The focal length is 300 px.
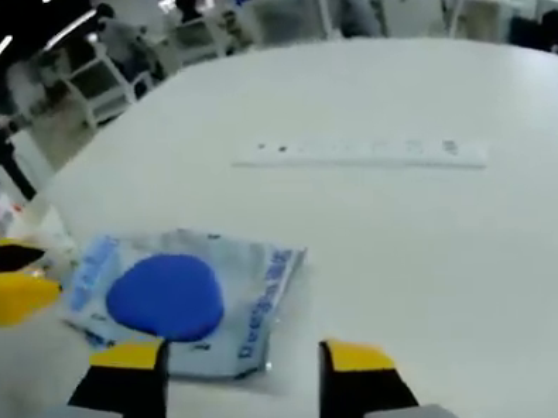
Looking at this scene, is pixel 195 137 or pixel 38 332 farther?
pixel 195 137

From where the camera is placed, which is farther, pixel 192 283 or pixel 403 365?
pixel 192 283

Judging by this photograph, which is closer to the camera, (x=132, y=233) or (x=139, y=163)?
(x=132, y=233)

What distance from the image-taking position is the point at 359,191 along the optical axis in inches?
10.89

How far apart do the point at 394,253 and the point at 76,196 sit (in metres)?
0.461

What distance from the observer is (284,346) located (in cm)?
18.1

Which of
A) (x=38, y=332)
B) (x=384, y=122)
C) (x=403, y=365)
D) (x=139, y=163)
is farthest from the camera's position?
(x=139, y=163)

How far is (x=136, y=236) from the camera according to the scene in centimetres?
27.5

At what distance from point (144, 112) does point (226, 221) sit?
0.511 m

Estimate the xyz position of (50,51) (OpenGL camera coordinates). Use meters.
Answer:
(-4.044, 2.958, -3.692)

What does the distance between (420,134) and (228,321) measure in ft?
0.962

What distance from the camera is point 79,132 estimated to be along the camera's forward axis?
325.7 cm

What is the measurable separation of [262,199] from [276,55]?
0.597 meters

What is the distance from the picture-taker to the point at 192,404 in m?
0.157

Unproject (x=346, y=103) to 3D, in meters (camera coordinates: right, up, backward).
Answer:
(0.104, 0.155, -0.420)

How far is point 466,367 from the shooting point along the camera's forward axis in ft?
0.456

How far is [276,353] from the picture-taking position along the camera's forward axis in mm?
178

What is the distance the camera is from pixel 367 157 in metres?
0.312

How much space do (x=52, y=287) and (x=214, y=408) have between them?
12.5 centimetres

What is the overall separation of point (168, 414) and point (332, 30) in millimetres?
1810

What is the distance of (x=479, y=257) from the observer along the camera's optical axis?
193 mm

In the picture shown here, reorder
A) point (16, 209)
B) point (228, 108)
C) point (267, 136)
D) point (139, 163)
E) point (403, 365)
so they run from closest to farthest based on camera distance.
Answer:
point (403, 365), point (16, 209), point (267, 136), point (139, 163), point (228, 108)

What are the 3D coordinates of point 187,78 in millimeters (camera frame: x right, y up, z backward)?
(-257, 383, -782)
